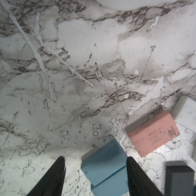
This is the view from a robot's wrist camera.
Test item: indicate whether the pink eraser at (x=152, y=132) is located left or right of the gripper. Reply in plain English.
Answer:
Right!
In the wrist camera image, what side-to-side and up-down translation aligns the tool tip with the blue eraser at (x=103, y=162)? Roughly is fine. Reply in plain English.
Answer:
About 9 millimeters to the right and 11 millimeters down.
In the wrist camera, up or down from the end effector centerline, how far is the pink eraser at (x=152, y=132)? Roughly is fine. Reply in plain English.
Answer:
Go 16 millimeters up.
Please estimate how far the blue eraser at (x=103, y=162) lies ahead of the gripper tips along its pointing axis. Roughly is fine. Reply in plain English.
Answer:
7 millimeters forward.
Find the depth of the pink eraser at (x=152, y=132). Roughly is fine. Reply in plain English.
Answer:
Roughly 103 millimeters from the viewpoint.
